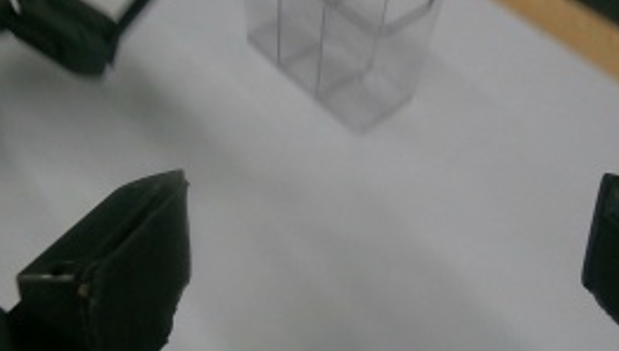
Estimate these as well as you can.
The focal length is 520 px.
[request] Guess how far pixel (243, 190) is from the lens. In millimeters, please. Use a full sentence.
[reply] In camera coordinates, pixel (243, 190) has a depth of 318 millimeters.
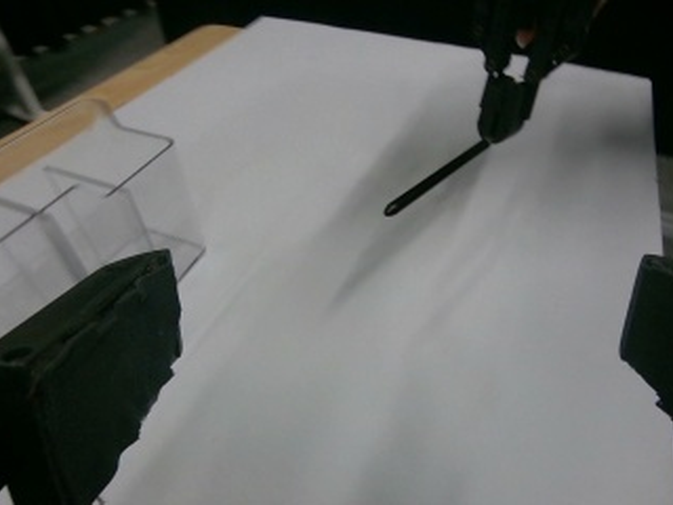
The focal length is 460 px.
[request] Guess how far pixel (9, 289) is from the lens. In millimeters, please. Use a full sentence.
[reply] In camera coordinates, pixel (9, 289) has a depth of 198 millimeters.
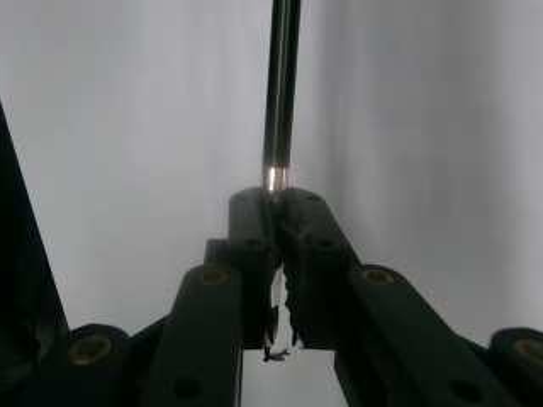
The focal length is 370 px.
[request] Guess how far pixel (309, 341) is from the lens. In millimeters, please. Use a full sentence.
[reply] In camera coordinates, pixel (309, 341) has a depth of 78 millimeters.
